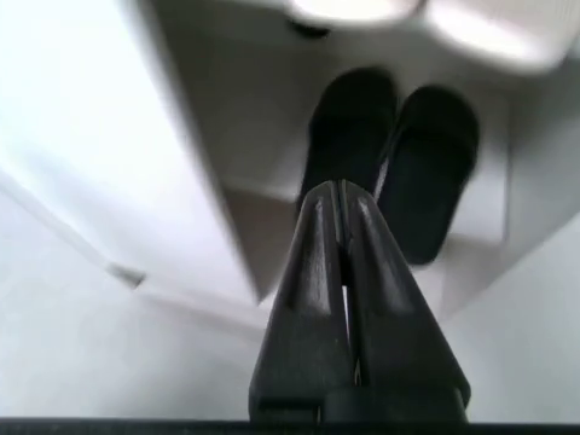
| more distant: the point at (264, 152) or the point at (535, 146) | The point at (264, 152) |
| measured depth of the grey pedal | Can't see any grey pedal |
| pixel of the black slippers | (395, 152) |
| the point at (297, 92) z-depth | 51.8 centimetres |
